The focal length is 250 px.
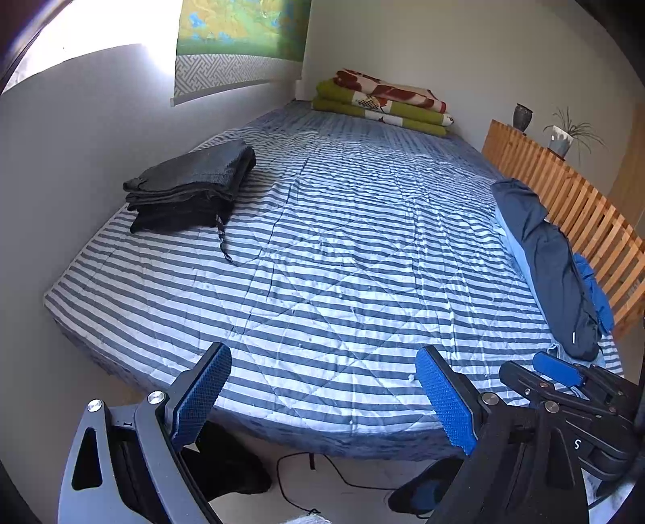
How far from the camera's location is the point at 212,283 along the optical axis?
34.4 cm

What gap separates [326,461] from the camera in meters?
0.539

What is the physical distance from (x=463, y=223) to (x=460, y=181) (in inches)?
12.76

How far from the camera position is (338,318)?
0.329 meters

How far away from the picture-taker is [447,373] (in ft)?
0.309

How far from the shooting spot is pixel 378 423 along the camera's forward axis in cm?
22.9

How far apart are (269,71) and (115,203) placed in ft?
3.558

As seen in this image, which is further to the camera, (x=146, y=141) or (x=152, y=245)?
(x=146, y=141)

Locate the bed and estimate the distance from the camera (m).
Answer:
[323,427], 0.226 m

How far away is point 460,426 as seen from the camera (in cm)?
7.0

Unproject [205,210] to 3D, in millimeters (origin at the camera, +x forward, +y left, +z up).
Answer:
(422, 222, 119)

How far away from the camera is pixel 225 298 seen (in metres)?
0.330

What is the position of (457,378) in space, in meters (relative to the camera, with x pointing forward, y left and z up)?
(0.089, -0.057, -0.045)

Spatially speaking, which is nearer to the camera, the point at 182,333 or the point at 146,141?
the point at 182,333

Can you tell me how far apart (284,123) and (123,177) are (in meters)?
0.829

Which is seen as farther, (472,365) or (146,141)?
(146,141)

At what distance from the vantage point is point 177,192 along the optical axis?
0.404 meters

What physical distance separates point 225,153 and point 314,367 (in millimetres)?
468
